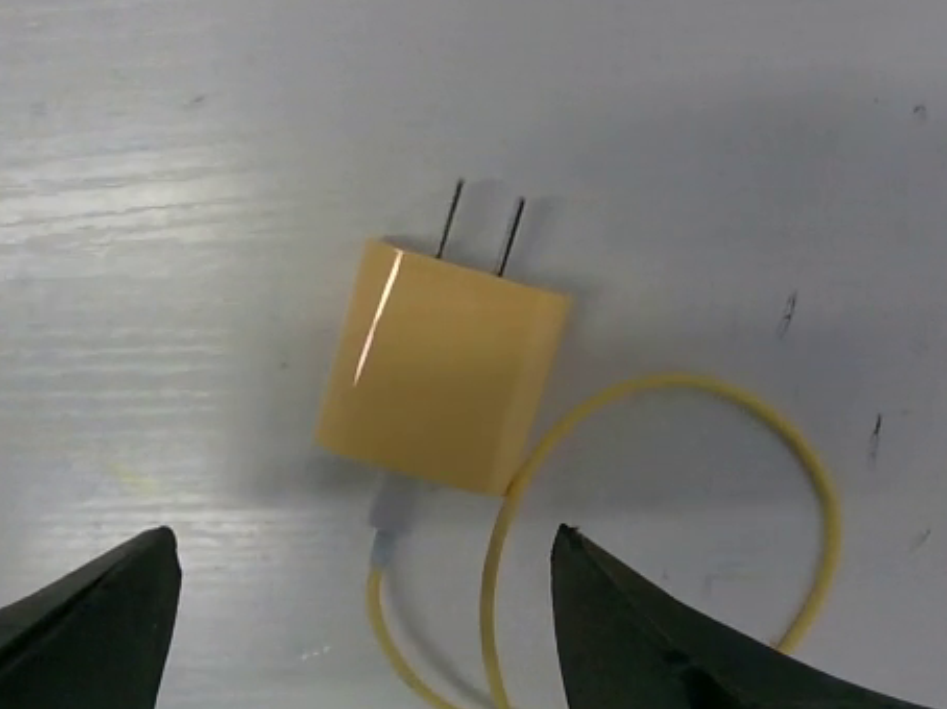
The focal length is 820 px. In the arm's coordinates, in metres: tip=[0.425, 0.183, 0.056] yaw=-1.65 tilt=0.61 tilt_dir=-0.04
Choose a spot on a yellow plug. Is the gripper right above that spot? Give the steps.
Yellow plug: pixel (445, 355)
Spot straight below the gripper: (375, 481)
Offset right in the image ≈ 0.014 m
Offset up in the image ≈ 0.033 m
Image right, in the arm's axes = (cos(yaw), sin(yaw)) = (cos(-1.65), sin(-1.65)) = (-0.079, -0.997)
Image up, in the arm's axes = (-sin(yaw), cos(yaw)) = (0.997, -0.079)
Move = offset right × image right + offset up × image up = 0.014 × (-0.079, -0.997) + 0.033 × (0.997, -0.079) = (0.032, -0.017) m
Goal = tip + move = (0.425, 0.183) + (0.032, -0.017) = (0.457, 0.166) m
Distance to move = √(0.032² + (-0.017)²) = 0.036 m
Lined up (within 0.02 m)? 0.036 ≥ 0.02, so no
